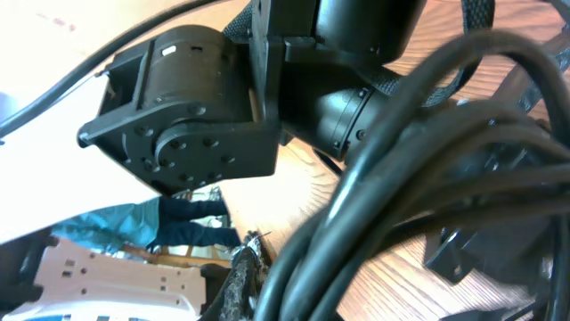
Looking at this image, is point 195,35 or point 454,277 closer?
point 454,277

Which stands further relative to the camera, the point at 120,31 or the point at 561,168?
the point at 120,31

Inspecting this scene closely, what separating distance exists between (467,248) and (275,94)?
10.4 cm

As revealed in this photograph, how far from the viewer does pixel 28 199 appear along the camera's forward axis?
15.5 centimetres

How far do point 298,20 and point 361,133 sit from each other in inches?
2.32

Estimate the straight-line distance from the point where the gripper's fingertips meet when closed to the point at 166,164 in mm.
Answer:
76

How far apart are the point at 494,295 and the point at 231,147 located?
0.281 meters

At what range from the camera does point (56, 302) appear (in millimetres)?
259

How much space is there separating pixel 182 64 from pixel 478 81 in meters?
0.323

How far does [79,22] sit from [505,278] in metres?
0.866

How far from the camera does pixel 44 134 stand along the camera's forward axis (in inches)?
5.76

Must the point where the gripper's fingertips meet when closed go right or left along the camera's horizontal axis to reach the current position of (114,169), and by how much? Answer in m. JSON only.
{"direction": "left", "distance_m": 0.082}

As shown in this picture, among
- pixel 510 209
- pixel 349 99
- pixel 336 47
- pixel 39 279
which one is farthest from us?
pixel 39 279

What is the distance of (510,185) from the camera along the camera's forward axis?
93mm

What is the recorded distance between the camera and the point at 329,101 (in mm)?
143

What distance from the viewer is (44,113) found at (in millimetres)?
158

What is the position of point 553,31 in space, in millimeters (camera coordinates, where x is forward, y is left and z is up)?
(274, -258, 121)

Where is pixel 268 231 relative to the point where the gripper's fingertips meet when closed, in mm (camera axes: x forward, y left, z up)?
(487, 28, -111)

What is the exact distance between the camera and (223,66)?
0.141 metres

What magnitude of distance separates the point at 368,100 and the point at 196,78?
0.080 m

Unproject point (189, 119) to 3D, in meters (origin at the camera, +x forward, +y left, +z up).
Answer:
(0.123, 0.040, 0.017)

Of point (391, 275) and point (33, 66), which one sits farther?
point (33, 66)

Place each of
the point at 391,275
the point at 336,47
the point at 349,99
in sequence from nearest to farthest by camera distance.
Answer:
the point at 336,47 → the point at 349,99 → the point at 391,275

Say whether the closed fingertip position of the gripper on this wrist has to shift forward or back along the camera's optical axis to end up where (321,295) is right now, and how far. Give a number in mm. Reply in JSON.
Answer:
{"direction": "back", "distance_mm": 31}

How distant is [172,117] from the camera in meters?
0.121

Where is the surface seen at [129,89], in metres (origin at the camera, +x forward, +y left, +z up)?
(0.154, 0.082, 0.037)

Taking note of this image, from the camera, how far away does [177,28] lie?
0.154 m
